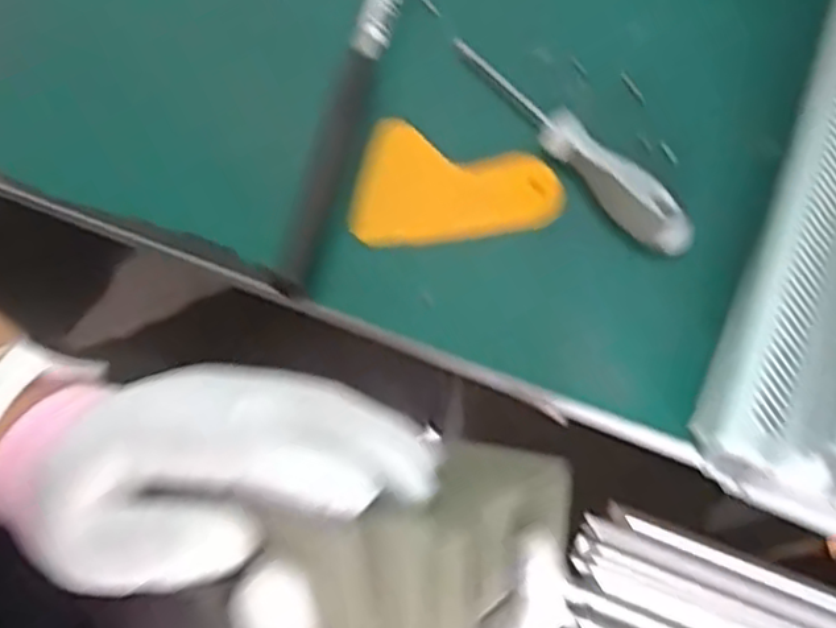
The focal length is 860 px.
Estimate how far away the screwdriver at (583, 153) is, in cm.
44.9
